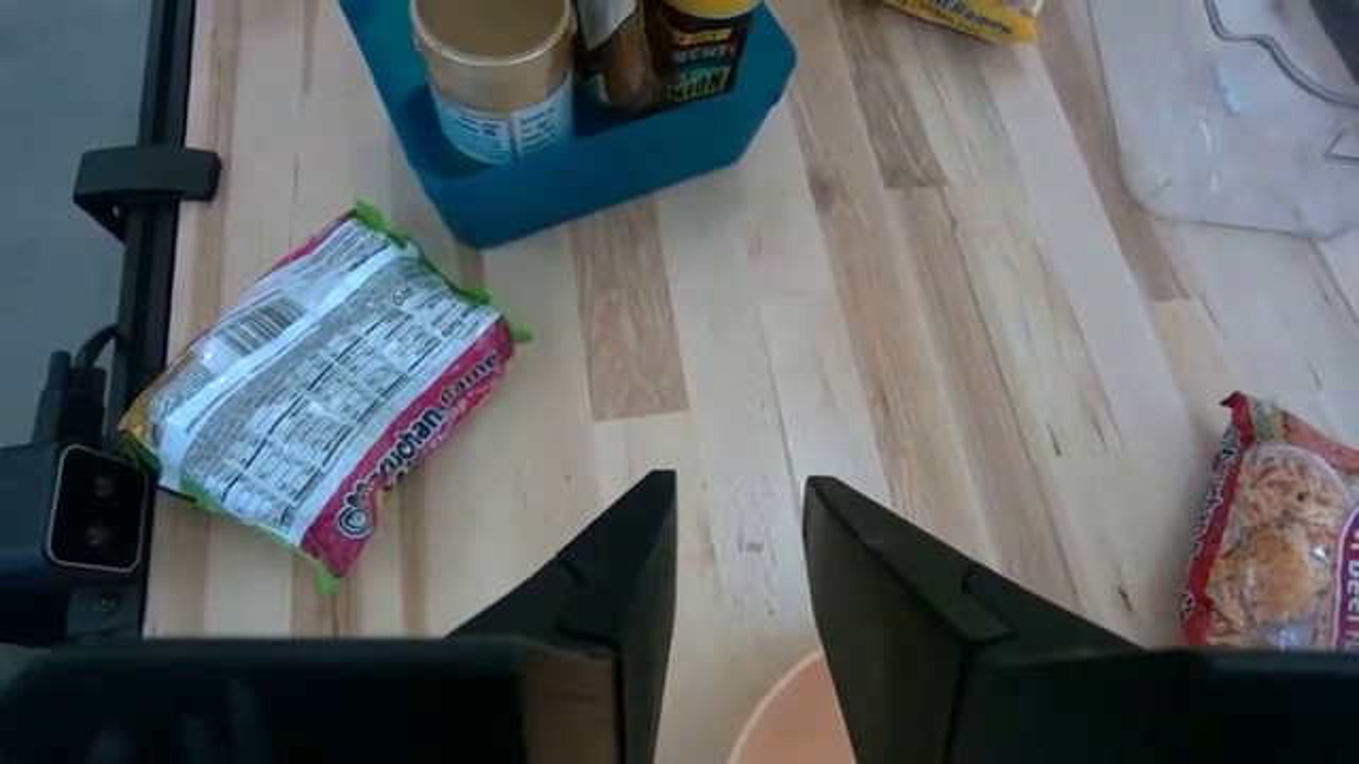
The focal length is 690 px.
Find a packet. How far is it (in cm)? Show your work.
Pixel: (347, 368)
Edges: (222, 510), (424, 259)
Apparent span = sqrt((424 - 222)**2 + (510 - 259)**2) = 322 px
Physical span ~ 12.6 cm
Distance = focal length * physical span / apparent span = 690 * 12.6 / 322 = 27.0 cm
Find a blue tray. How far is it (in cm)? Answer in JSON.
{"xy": [625, 158], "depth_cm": 32.2}
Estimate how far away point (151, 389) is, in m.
0.262
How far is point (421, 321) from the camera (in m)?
0.281
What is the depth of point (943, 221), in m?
0.384
